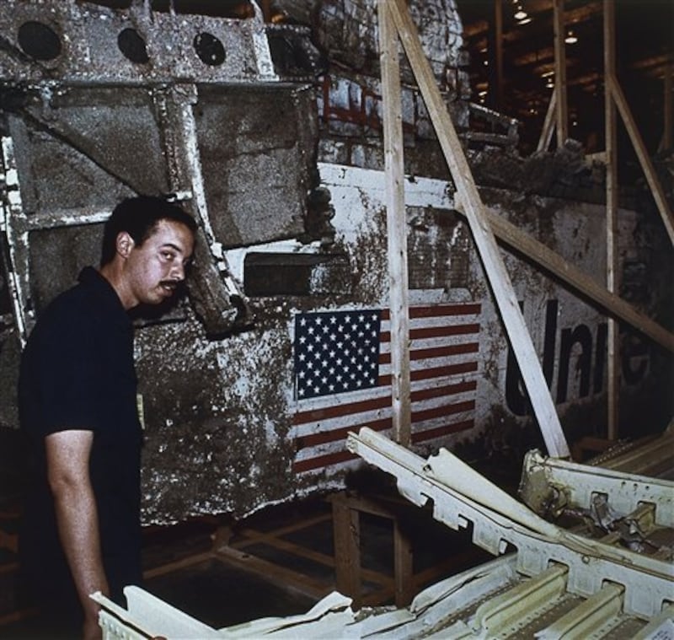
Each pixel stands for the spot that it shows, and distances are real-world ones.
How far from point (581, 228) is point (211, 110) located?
429cm

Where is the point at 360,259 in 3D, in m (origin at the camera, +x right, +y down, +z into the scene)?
(0.16, -0.41, 4.23)

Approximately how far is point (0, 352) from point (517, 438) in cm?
425

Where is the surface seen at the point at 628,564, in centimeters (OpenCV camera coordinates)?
(95, 79, 205)

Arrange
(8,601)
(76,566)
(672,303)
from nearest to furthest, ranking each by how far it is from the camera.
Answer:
(76,566) < (8,601) < (672,303)

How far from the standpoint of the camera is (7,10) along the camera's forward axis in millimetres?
2785

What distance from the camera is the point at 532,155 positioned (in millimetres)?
5586

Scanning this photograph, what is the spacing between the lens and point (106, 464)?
218cm

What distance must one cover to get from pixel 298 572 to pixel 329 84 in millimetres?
3748

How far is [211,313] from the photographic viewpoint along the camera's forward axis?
337cm

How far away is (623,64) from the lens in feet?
28.0

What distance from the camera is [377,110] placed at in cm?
430

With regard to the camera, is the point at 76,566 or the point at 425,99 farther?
the point at 425,99

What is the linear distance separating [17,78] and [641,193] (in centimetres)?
678

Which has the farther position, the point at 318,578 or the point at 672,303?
the point at 672,303

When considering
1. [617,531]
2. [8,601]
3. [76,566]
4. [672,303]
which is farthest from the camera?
[672,303]

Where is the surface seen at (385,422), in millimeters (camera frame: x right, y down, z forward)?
(334, 703, 4363)

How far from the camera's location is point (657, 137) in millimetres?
8438

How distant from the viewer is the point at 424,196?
466 cm

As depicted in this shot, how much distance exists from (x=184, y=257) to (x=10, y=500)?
518 centimetres

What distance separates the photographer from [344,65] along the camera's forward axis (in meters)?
4.07

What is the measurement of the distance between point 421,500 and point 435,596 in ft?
1.83
